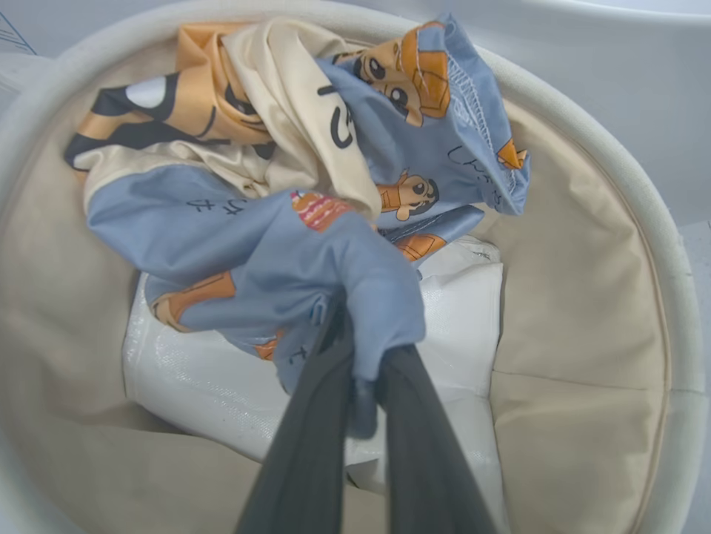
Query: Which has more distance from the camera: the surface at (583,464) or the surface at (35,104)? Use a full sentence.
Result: Comparing the surface at (583,464) and the surface at (35,104), the more distant object is the surface at (583,464).
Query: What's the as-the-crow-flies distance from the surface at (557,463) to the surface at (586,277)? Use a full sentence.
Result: The segment joining the surface at (557,463) and the surface at (586,277) has a length of 10.0 cm.
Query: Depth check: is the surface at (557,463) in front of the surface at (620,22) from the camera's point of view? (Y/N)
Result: N
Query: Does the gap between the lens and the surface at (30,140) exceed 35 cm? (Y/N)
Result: N
